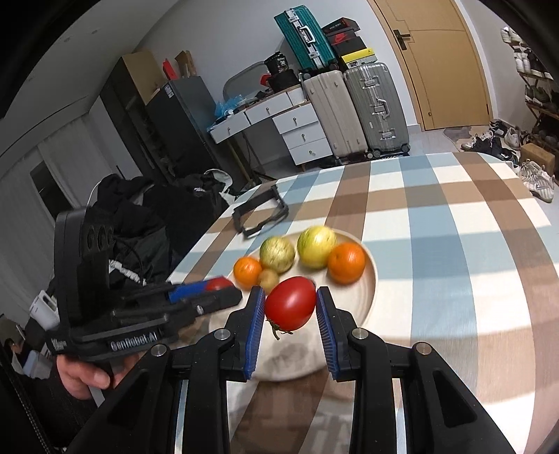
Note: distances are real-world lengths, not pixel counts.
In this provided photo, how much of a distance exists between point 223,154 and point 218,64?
3.645 ft

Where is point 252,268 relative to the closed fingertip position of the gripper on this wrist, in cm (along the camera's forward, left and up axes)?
(13.5, 4.8, 0.4)

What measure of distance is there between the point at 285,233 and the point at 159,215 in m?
0.583

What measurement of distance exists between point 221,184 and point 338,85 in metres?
1.112

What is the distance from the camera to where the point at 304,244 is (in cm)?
24.0

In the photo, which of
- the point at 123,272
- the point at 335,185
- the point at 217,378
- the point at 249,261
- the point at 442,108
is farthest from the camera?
the point at 442,108

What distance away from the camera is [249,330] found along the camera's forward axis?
8.4 centimetres

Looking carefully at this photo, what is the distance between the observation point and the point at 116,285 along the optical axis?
59.8 cm

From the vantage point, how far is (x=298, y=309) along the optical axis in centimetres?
11.2

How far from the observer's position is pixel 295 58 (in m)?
1.272

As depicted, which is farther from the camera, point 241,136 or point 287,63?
point 241,136

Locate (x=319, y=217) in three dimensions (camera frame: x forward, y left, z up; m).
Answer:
(0.357, -0.050, 0.041)

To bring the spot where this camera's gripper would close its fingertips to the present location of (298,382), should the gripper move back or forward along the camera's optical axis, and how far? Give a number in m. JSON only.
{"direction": "forward", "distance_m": 0.034}

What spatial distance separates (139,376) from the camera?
0.049 m

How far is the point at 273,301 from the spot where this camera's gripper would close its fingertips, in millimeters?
15

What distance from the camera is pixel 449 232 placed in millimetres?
211

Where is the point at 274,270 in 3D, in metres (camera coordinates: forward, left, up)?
(0.262, 0.019, -0.035)

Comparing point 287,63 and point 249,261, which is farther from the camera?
point 287,63

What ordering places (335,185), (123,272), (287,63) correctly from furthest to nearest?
(287,63)
(123,272)
(335,185)

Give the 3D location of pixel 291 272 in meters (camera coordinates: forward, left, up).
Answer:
(0.275, -0.003, -0.039)

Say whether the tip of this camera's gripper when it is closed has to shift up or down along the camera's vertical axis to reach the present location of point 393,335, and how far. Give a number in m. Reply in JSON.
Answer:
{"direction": "down", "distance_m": 0.046}

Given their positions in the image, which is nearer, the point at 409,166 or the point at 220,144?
the point at 409,166

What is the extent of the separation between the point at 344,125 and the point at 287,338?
5.376 ft

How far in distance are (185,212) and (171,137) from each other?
1.718 m

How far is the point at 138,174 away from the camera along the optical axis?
242.2cm

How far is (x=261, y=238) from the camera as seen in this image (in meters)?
0.381

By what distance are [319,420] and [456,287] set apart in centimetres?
17.5
